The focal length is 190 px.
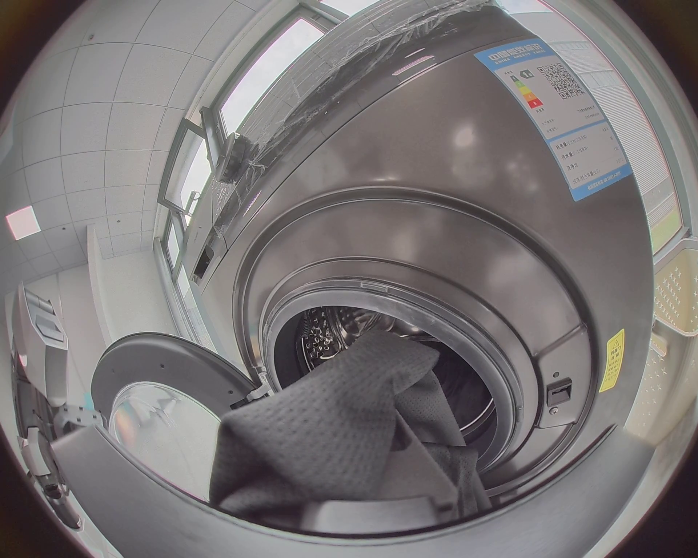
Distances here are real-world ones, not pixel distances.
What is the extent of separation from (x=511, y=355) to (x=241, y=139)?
0.319 meters

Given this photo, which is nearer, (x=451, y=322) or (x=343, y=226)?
(x=451, y=322)

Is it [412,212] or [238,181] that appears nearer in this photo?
[412,212]

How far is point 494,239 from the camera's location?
9.3 cm

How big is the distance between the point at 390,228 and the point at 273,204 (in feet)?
0.370

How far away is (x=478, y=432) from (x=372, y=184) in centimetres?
31.1

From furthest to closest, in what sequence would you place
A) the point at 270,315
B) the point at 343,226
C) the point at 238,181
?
the point at 270,315, the point at 238,181, the point at 343,226

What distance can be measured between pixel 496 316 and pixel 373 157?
0.133 meters

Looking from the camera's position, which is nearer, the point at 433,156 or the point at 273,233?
the point at 433,156

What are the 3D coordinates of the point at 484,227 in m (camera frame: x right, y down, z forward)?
(0.080, -0.029, 0.094)

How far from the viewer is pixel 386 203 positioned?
0.119 m

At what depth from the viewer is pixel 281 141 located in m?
0.135

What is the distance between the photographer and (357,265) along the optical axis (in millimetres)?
147

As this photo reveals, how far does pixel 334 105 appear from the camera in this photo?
0.109 meters

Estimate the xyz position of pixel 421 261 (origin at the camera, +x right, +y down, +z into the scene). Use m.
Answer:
(0.049, -0.011, 0.122)

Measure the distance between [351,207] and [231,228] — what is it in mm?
163

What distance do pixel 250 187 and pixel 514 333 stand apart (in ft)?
0.848

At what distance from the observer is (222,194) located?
0.644 ft

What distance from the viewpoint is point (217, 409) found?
233 mm

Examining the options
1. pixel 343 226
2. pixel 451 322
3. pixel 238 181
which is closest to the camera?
pixel 451 322

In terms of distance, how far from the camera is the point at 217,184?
8.24 inches

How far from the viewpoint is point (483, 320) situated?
0.109m

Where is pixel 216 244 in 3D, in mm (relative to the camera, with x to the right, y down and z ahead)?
(-189, -48, 235)
